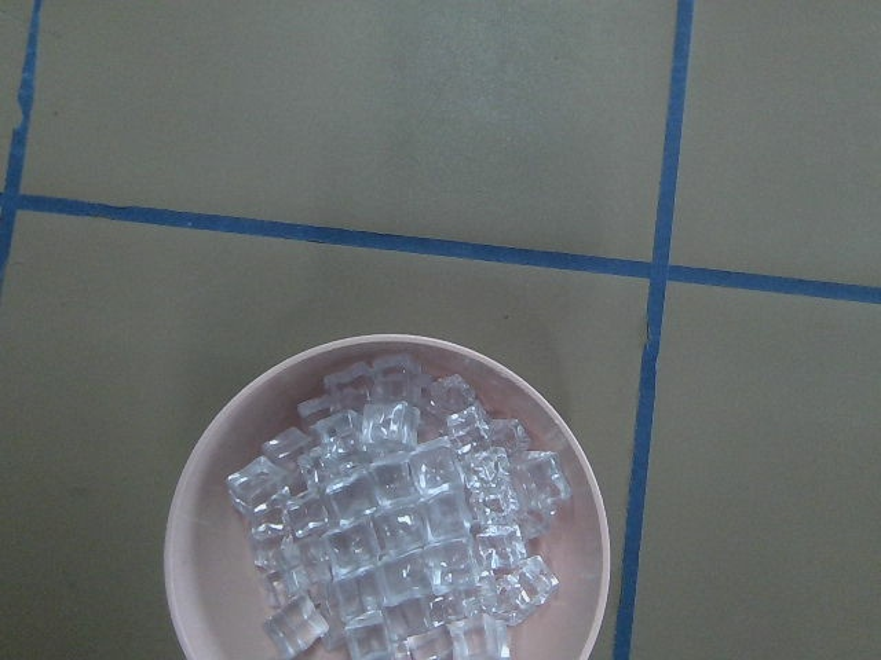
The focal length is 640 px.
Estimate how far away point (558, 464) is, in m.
0.319
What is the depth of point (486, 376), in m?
0.309
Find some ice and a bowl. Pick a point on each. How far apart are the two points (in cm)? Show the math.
Ice: at (399, 525), depth ≈ 32.7 cm
Bowl: at (215, 601), depth ≈ 31.5 cm
Offset in the image plane ≈ 9.7 cm
Depth offset = 32.7 - 31.5 = 1.2 cm
Distance = √(offset in the image plane² + depth offset²) = √(9.7² + 1.2²) = 9.8 cm
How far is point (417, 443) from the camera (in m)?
0.330
